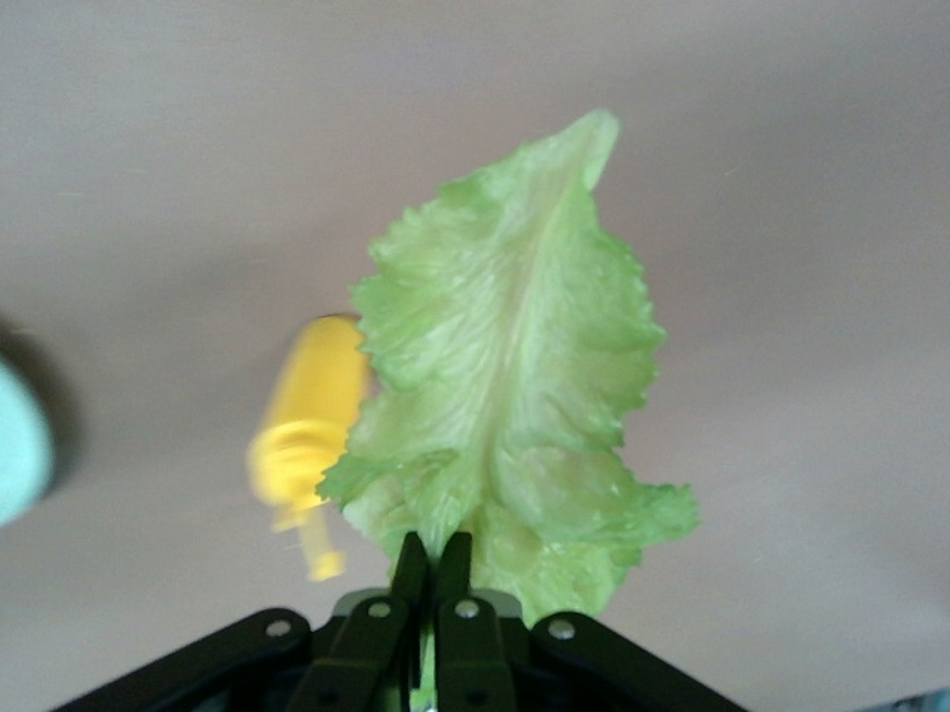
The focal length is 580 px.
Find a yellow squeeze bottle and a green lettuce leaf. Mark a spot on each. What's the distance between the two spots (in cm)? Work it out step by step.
Yellow squeeze bottle: at (299, 444), depth ≈ 27.6 cm
Green lettuce leaf: at (509, 330), depth ≈ 14.0 cm
Difference across the image ≈ 10.6 cm
Depth difference = 27.6 − 14.0 = 13.6 cm
Total distance = √(difference across the image² + depth difference²) = √(10.6² + 13.6²) = 17.2 cm
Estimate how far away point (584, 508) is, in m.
0.147
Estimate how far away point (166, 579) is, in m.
0.495
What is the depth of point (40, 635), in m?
0.512
